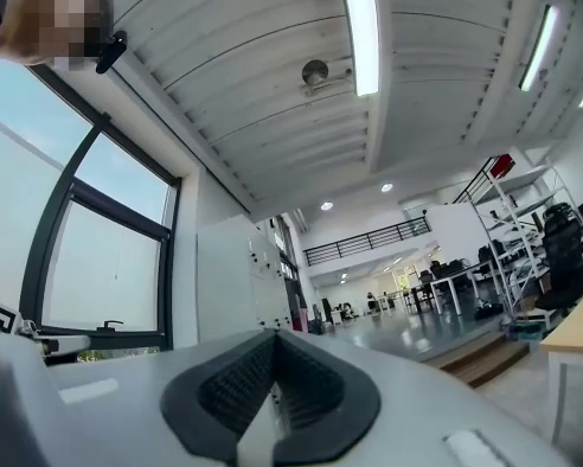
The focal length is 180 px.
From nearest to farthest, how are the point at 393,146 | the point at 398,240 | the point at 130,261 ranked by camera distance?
1. the point at 130,261
2. the point at 393,146
3. the point at 398,240

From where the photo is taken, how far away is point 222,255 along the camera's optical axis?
46.10 inches

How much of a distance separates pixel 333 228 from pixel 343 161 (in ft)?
12.376

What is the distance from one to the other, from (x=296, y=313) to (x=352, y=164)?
2340 mm

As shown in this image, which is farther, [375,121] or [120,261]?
[375,121]

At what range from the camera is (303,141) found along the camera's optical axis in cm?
199.6

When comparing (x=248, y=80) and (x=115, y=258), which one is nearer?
(x=115, y=258)

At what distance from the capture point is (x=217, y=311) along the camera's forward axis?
1.020m

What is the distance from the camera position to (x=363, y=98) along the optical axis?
157.9 cm

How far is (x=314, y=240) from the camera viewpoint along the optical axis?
6.006 m

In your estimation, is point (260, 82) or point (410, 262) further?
point (410, 262)

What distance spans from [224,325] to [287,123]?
193.3cm

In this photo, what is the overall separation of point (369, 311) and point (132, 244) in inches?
263.46

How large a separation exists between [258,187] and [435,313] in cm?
459.5

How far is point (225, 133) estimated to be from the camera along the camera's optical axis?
5.481 ft

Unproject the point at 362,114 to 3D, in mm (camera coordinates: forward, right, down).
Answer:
(1759, 806, -1344)

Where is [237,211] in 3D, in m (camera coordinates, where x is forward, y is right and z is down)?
(2.353, -0.732, -0.305)

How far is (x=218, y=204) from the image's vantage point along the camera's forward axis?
1.864 m

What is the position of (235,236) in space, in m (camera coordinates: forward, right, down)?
(1.200, -0.392, 0.019)

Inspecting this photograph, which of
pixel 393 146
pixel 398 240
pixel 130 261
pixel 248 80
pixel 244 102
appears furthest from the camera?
pixel 398 240

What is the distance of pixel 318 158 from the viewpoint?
2280 mm

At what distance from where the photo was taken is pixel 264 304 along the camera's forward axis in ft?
3.863

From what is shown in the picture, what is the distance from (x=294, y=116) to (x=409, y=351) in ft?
10.142
